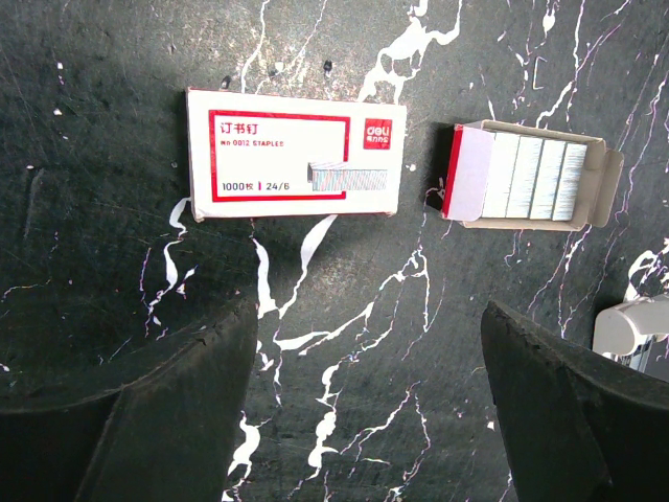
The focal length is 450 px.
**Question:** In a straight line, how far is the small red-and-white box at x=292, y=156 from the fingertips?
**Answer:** 5.4 centimeters.

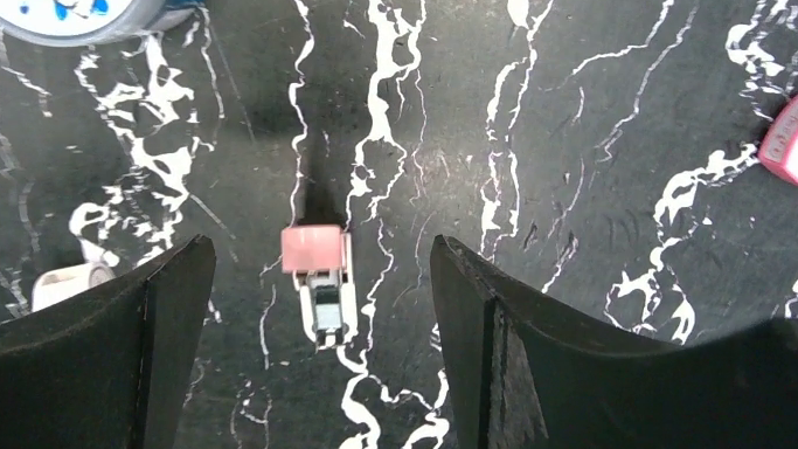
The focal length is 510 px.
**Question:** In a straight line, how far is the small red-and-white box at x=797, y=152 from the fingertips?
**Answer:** 21.9 centimeters.

